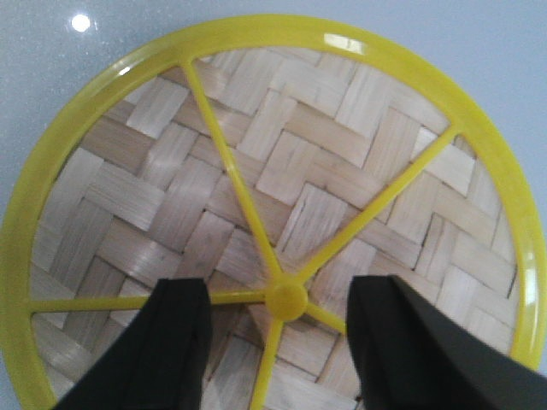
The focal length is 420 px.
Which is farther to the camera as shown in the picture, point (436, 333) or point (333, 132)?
point (333, 132)

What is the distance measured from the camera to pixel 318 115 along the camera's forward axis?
16.4 centimetres

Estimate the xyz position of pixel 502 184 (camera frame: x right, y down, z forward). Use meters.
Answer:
(0.095, -0.005, 0.175)

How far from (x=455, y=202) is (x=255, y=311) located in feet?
0.294

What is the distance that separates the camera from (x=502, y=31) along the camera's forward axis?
0.664 ft

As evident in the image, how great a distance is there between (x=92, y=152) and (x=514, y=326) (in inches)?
7.11

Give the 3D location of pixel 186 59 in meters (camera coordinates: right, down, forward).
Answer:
(-0.033, -0.054, 0.168)

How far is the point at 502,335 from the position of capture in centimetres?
16.9

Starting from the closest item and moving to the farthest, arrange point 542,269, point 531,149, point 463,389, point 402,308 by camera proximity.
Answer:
1. point 463,389
2. point 402,308
3. point 542,269
4. point 531,149

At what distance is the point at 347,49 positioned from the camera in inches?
6.82

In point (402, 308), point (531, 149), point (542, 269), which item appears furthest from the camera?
point (531, 149)

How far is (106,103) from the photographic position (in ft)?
0.543

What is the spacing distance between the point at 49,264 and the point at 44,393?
0.049 meters

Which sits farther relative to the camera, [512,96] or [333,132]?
[512,96]

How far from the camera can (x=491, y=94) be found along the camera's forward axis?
20.0cm

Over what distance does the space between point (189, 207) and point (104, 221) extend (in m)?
0.032

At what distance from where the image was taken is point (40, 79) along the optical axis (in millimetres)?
186

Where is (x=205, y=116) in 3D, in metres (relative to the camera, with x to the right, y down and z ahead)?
(-0.025, -0.030, 0.161)

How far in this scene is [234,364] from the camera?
0.148 m

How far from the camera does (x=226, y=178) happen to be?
0.155 meters

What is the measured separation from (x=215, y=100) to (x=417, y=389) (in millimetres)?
123

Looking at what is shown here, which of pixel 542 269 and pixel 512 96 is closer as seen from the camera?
pixel 542 269
